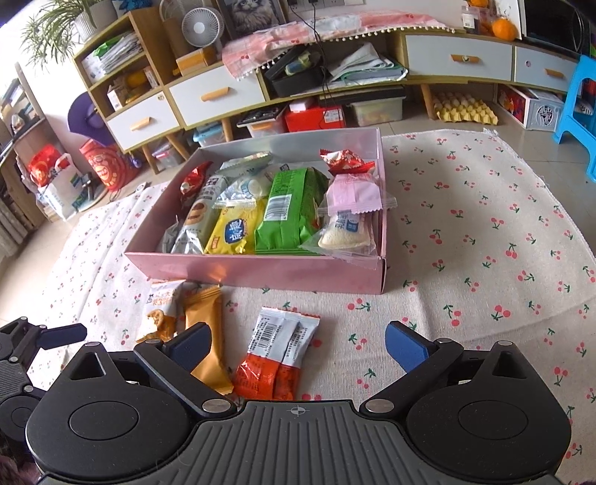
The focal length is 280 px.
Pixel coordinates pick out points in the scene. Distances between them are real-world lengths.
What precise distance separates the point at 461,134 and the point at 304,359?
35.1cm

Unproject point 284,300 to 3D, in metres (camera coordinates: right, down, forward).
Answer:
(-0.012, 0.036, 0.227)

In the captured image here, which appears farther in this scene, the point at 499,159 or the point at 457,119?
the point at 457,119

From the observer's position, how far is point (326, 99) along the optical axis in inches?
36.00

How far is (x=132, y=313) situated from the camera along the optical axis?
0.831 ft

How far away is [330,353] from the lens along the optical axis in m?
0.189

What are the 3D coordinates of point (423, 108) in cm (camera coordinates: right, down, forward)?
(53.9, -64.4, 99.3)

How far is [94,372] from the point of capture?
6.8cm

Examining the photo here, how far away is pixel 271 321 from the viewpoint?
0.207 m

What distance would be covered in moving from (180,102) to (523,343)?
1.215 metres

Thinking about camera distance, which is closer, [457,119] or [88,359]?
[88,359]

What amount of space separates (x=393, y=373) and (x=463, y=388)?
12.1 centimetres

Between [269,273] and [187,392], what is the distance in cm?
15.5

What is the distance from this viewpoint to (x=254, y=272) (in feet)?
0.714

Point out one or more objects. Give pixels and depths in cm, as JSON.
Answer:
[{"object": "long low wooden cabinet", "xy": [352, 88], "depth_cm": 86.2}, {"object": "small white fan", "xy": [203, 26], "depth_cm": 75.9}, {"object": "red box", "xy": [315, 117], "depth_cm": 97.3}, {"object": "cherry-print cloth", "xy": [484, 231], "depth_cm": 21.7}]

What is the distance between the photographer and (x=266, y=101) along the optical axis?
0.932 metres

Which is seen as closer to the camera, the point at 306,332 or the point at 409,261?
the point at 306,332

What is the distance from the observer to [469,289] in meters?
0.189
